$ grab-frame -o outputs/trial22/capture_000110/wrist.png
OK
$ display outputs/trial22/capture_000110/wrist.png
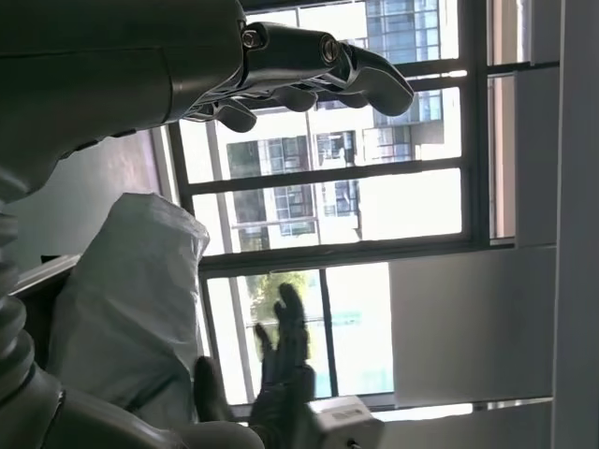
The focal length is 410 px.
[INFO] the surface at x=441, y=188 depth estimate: 3.13 meters
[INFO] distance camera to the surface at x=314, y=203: 3.21 meters
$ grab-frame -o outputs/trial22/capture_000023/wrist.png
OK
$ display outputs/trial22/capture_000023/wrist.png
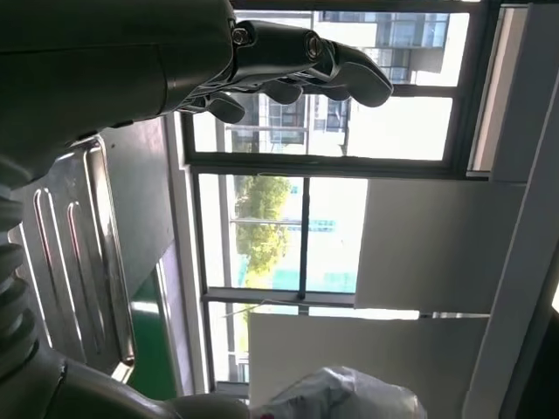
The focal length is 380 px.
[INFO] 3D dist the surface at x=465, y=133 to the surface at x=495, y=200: 0.58 meters
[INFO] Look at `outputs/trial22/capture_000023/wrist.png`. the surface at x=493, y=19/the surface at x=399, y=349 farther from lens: The surface at x=399, y=349
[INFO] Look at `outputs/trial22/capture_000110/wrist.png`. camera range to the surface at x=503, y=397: 3.10 meters
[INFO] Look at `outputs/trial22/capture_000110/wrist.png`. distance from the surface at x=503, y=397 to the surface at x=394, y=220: 1.59 meters
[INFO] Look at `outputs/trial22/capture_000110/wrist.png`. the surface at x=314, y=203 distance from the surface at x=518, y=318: 1.76 meters
